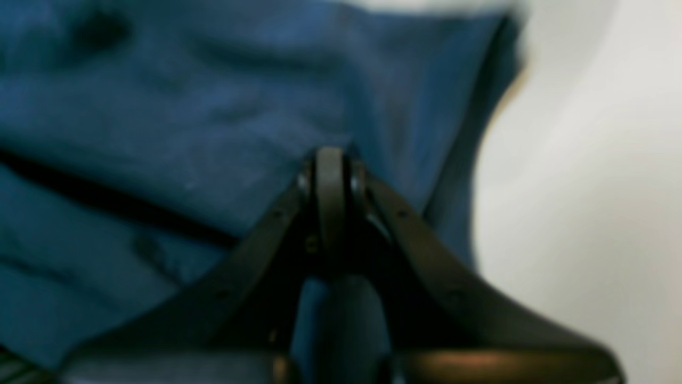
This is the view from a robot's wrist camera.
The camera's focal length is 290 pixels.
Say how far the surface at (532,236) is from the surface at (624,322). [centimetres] about 6 centimetres
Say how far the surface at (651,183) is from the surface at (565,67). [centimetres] about 8 centimetres
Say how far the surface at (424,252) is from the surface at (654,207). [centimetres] about 16 centimetres
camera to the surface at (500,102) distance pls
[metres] about 0.15 metres
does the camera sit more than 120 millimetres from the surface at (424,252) no
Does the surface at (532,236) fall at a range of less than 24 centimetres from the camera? yes
